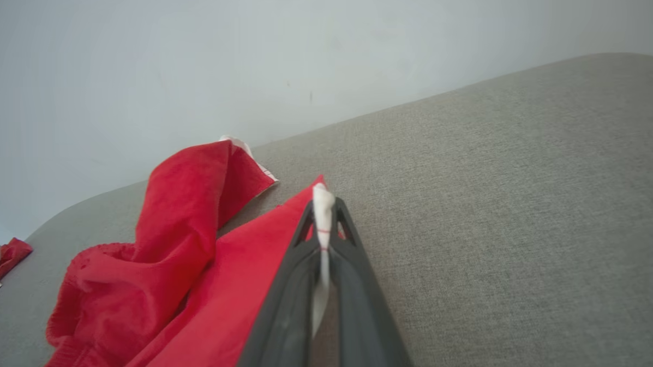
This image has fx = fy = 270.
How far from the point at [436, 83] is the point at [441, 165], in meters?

It comes to 0.297 metres.

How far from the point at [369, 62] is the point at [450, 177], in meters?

It comes to 0.310 metres.

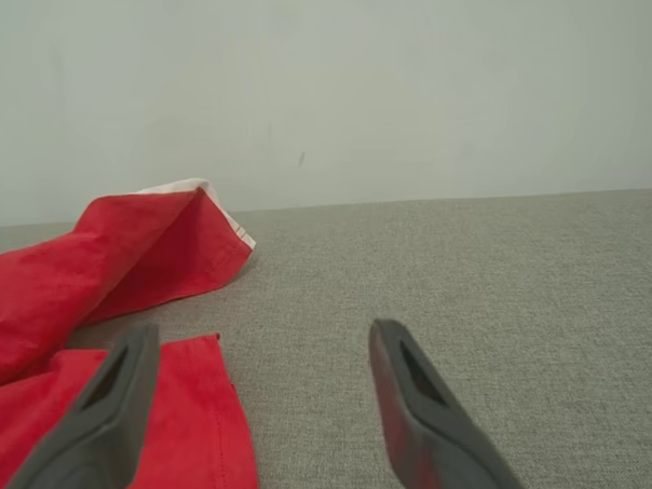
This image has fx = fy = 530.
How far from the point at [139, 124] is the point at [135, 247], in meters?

It comes to 0.362 metres.

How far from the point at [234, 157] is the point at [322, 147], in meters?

It comes to 0.098 metres.

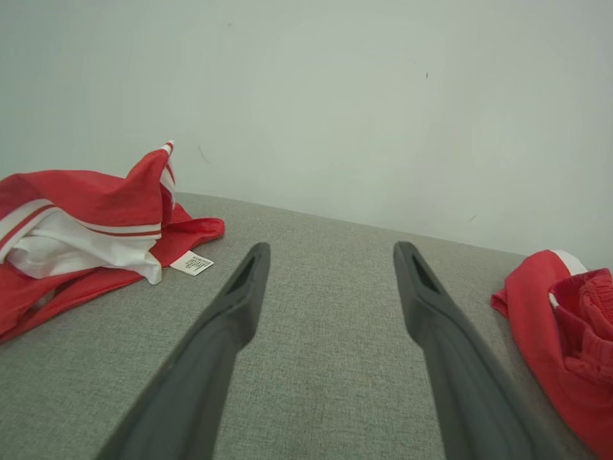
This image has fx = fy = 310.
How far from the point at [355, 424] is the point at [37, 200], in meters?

It comes to 0.268 metres.

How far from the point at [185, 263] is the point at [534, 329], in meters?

It comes to 0.312 metres.

